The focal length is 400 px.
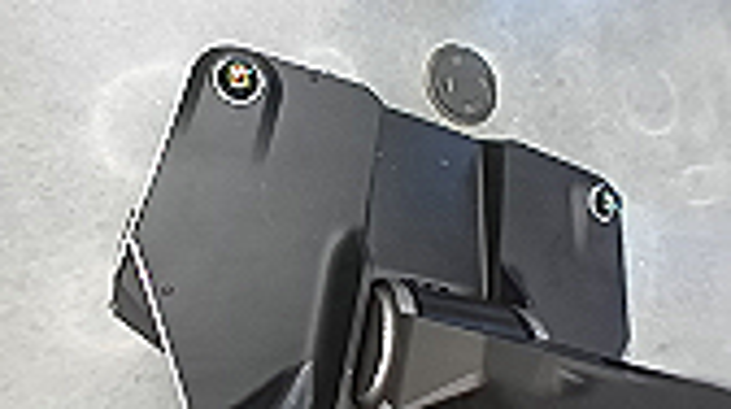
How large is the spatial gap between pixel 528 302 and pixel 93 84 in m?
0.757

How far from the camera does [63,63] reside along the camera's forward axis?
2.141 feet

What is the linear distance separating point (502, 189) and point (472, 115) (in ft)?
1.337

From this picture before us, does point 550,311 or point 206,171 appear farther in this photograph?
point 550,311

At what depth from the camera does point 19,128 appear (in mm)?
620

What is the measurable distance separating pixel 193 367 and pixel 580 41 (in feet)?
3.753

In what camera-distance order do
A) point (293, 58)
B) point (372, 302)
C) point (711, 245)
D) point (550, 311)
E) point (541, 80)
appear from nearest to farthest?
point (372, 302) < point (550, 311) < point (293, 58) < point (541, 80) < point (711, 245)

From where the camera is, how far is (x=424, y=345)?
0.318 meters

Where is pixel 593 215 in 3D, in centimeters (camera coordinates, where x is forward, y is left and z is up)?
(58.8, -34.1, -1.6)

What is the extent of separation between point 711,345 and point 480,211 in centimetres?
101.2

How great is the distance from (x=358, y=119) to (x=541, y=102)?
68.5 centimetres

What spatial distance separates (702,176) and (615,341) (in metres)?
0.894

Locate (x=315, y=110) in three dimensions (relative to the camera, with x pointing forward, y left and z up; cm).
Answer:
(46.0, 5.8, 10.9)

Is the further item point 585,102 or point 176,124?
point 585,102

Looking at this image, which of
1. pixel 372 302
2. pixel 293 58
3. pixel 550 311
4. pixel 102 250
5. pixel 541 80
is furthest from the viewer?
pixel 541 80

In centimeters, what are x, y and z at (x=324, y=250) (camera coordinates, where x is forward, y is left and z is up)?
(41.8, 4.4, -4.8)

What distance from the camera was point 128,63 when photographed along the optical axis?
2.232 ft

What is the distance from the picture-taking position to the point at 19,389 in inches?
22.81

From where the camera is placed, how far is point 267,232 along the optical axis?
406 millimetres

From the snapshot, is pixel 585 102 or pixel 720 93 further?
pixel 720 93

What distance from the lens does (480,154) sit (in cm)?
59.3

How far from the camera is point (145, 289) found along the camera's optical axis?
0.359 meters

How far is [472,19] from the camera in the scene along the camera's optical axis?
0.939 m
